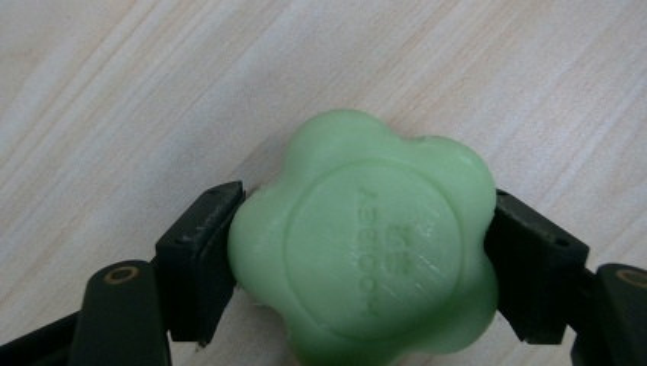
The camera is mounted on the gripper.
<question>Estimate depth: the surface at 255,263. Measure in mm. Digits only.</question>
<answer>68</answer>
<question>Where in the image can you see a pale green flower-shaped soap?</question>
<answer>366,247</answer>
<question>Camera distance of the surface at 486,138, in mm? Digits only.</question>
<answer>107</answer>
